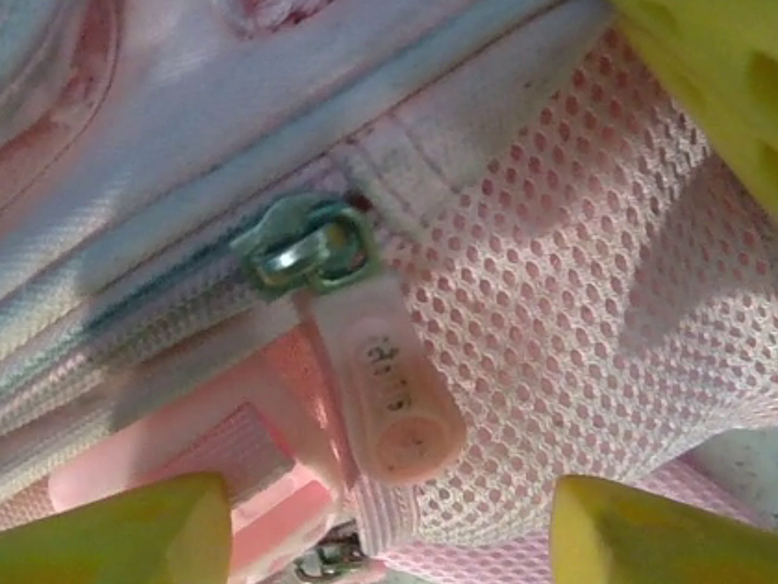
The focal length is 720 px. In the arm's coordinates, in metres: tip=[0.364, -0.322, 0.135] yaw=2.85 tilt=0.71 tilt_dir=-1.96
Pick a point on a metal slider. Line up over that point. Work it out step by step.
Metal slider: pixel (306, 247)
Going straight down, the gripper lands at: (383, 506)
Gap right in the picture ≈ -0.010 m
Gap up in the picture ≈ 0.031 m
Picture right, in the arm's axes = (cos(yaw), sin(yaw)) = (cos(2.85), sin(2.85)) = (-0.958, 0.287)
Picture up, in the arm's axes = (-sin(yaw), cos(yaw)) = (-0.287, -0.958)
Move = gap right × picture right + gap up × picture up = -0.010 × (-0.958, 0.287) + 0.031 × (-0.287, -0.958) = (0.001, -0.033) m
Target = tip + move = (0.364, -0.322) + (0.001, -0.033) = (0.365, -0.355) m
Length of the move = √(0.001² + (-0.033)²) = 0.033 m
Lined up before the move (within 0.02 m)? 0.033 ≥ 0.02, so no
